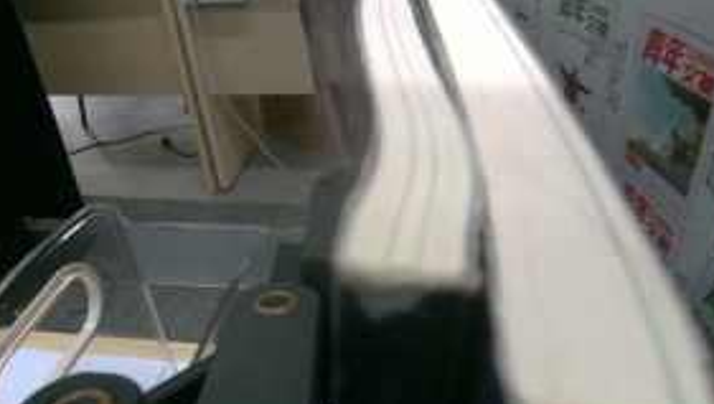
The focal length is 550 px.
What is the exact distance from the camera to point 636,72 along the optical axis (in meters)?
0.11

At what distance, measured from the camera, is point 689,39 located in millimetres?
97

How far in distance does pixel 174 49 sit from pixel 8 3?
0.42m

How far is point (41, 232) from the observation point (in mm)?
1449

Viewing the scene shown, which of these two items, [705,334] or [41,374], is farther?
[41,374]

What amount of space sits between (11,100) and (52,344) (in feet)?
3.45

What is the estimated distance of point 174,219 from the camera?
163.5cm

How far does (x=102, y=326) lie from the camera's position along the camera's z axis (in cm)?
29.3

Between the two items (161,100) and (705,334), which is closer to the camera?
(705,334)

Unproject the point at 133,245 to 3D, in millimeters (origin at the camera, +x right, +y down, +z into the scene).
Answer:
(-115, 22, 283)

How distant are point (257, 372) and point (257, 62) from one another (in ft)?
4.86

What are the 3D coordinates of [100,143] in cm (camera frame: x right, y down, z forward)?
(-96.8, -22.2, 206.2)

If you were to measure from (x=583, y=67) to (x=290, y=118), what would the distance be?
1.81 meters

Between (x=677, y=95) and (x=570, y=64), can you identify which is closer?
(x=677, y=95)

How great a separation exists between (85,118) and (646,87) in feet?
7.93

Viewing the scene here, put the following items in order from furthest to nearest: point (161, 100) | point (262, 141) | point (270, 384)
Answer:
point (161, 100) > point (262, 141) > point (270, 384)

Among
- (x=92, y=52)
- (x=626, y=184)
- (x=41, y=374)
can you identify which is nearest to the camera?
(x=626, y=184)

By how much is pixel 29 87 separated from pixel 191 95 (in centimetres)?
42.7

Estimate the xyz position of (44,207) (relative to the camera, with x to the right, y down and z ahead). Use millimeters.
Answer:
(-791, 12, 1386)

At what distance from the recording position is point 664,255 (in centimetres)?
11.5

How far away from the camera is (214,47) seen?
1.46 meters

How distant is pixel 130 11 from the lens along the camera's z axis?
4.641 feet

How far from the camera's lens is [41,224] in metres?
1.45
